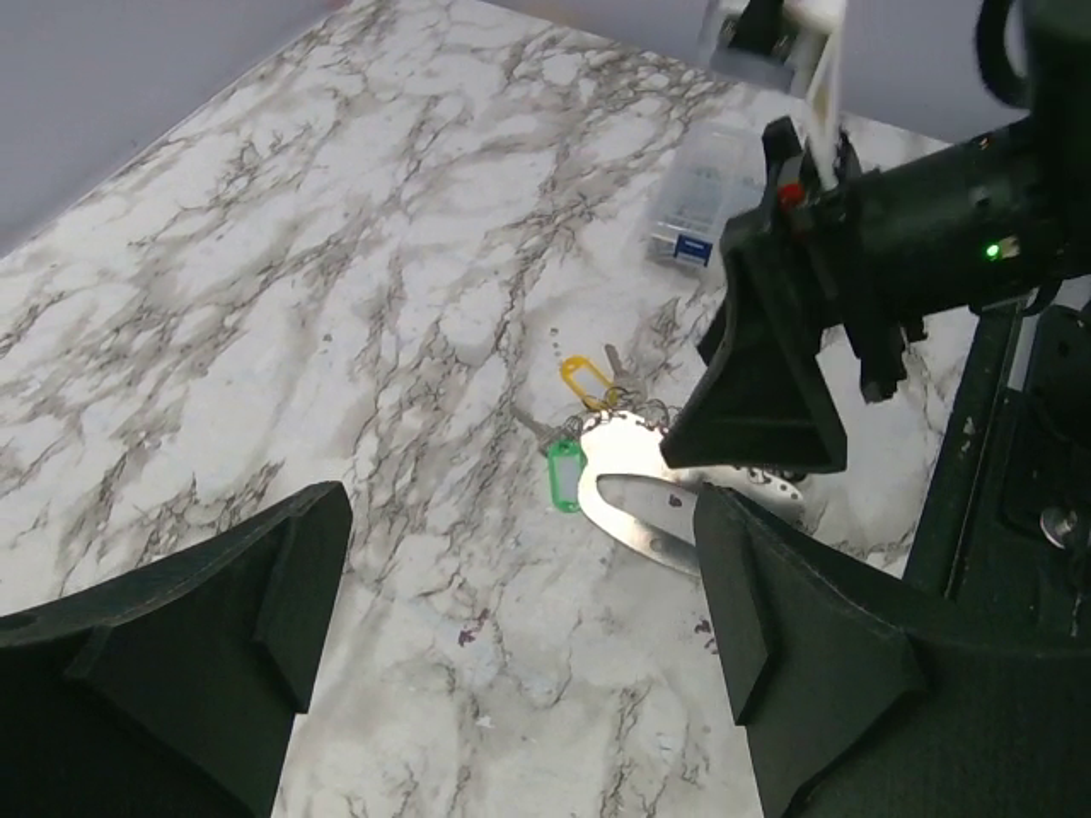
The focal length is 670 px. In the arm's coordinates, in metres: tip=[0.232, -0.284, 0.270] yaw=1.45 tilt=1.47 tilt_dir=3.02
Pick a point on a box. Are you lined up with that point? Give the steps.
Box: at (703, 205)
Going straight down, the gripper lands at: (544, 714)
Gap right in the image ≈ 0.119 m
Gap up in the image ≈ 0.342 m
Image right, in the arm's axes = (cos(yaw), sin(yaw)) = (cos(1.45), sin(1.45)) = (0.121, 0.993)
Image up, in the arm's axes = (-sin(yaw), cos(yaw)) = (-0.993, 0.121)
Move = gap right × image right + gap up × image up = 0.119 × (0.121, 0.993) + 0.342 × (-0.993, 0.121) = (-0.325, 0.160) m
New position = tip + move = (0.232, -0.284) + (-0.325, 0.160) = (-0.093, -0.124) m
Distance to move = √((-0.325)² + 0.160²) = 0.362 m
Lined up (within 0.02 m)? 0.362 ≥ 0.02, so no
